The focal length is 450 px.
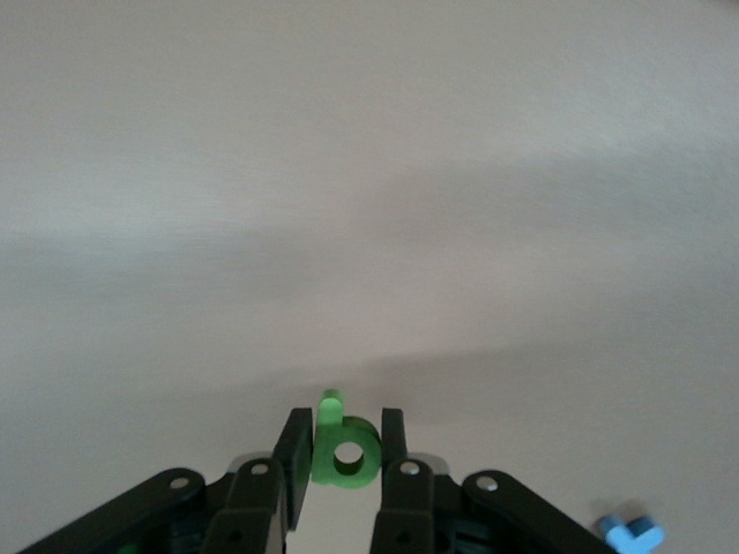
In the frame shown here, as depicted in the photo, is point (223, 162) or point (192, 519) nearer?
point (192, 519)

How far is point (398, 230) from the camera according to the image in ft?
0.61

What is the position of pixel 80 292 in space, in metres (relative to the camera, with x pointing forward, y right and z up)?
(0.194, -0.128, -0.005)

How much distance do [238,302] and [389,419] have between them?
84mm

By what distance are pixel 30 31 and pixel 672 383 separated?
302 mm

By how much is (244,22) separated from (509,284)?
0.490ft

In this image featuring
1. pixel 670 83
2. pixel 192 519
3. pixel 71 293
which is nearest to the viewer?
pixel 192 519

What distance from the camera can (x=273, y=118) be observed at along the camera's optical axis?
0.18m

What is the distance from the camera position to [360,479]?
0.484 ft

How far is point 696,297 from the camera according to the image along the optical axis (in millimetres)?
185

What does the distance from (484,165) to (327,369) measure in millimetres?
108

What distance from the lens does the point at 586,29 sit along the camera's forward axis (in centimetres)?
17.0

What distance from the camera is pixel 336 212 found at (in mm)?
184

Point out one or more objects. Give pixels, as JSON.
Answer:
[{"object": "green letter", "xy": [345, 450]}]

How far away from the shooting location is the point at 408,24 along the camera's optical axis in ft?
0.56

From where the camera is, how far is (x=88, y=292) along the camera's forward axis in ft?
0.64

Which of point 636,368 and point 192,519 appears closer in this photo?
point 192,519

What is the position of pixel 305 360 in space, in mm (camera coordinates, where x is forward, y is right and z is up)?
(195, -30, -34)
